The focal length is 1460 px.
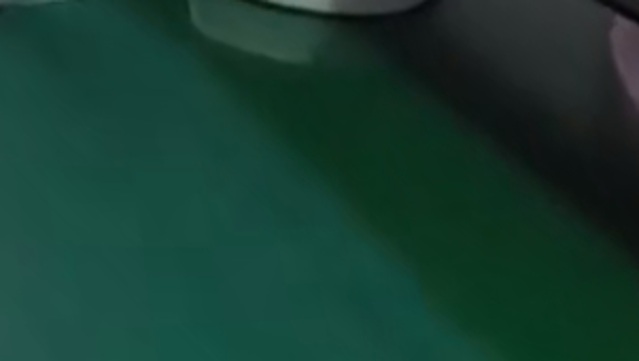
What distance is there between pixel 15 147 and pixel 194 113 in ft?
0.313

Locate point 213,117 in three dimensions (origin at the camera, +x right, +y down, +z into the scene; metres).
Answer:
(-0.057, -0.034, 0.784)

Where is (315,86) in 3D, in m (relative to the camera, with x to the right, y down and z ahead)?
(-0.003, -0.069, 1.069)

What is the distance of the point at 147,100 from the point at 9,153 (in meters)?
0.081

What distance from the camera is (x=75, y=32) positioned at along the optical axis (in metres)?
0.929

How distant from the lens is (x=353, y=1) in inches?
44.24

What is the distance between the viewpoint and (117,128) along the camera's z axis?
799 millimetres

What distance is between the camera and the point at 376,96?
1.042m

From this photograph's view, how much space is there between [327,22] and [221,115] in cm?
29.0

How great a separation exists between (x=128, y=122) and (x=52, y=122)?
0.136ft

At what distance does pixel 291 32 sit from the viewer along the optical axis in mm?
1044

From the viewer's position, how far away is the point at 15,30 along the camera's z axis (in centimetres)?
93.3

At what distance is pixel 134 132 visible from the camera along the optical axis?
0.799 m

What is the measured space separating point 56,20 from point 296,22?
0.191 meters

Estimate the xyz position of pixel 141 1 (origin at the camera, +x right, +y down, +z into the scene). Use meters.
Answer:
(-0.120, -0.120, 0.983)

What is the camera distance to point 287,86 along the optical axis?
3.528 ft

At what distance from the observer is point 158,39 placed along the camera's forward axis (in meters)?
0.905
